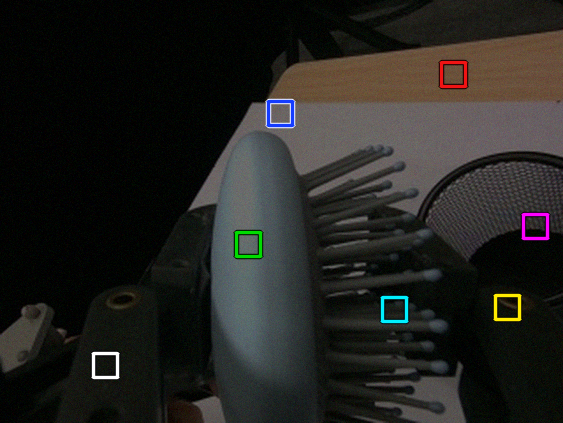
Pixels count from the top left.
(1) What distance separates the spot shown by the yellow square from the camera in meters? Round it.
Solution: The depth is 0.07 metres.
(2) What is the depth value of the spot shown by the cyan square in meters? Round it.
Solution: About 0.08 metres.
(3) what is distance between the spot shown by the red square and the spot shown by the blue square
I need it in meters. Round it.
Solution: That's roughly 0.22 metres.
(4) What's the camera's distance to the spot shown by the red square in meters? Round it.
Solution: Somewhere near 0.42 metres.
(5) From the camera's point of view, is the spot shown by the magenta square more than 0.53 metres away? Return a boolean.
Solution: False
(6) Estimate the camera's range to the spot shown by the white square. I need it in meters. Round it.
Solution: It's about 0.05 metres away.
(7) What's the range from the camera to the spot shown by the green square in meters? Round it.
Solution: Around 0.07 metres.
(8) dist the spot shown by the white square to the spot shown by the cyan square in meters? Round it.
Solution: approx 0.06 metres
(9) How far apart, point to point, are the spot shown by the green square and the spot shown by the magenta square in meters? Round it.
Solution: Roughly 0.27 metres in a straight line.
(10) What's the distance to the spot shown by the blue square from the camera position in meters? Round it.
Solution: The camera is 0.54 metres from the spot shown by the blue square.
